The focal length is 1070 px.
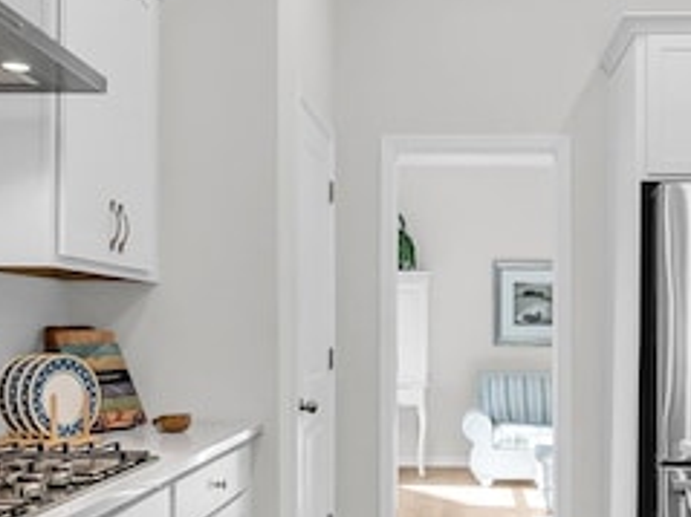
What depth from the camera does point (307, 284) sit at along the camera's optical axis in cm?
401

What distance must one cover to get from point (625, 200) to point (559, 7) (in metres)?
1.15

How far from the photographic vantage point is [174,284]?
3427mm

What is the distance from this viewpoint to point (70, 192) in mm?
2749

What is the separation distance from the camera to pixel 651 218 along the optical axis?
4148 millimetres

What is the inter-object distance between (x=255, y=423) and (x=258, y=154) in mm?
837

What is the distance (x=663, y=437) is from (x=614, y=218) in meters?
1.04

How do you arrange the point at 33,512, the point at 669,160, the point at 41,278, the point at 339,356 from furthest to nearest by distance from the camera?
the point at 339,356, the point at 669,160, the point at 41,278, the point at 33,512

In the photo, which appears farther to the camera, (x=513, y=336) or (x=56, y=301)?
(x=513, y=336)

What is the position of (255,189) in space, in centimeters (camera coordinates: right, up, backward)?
(-27, 21, -342)

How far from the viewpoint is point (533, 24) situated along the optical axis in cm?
502

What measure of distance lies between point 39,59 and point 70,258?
63cm

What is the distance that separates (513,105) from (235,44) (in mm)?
1860

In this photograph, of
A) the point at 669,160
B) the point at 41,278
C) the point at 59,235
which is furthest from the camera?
the point at 669,160

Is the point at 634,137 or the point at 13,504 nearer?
the point at 13,504

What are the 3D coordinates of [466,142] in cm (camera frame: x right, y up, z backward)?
(56, 52, -495)

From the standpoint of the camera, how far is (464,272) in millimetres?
9049

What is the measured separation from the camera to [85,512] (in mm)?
1799

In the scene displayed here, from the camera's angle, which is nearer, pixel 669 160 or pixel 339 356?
pixel 669 160

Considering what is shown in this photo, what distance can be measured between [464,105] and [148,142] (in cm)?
205

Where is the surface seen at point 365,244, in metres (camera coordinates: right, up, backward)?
(0.10, 0.06, -4.96)

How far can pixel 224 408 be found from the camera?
3.38 meters

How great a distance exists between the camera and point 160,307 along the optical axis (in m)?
3.42
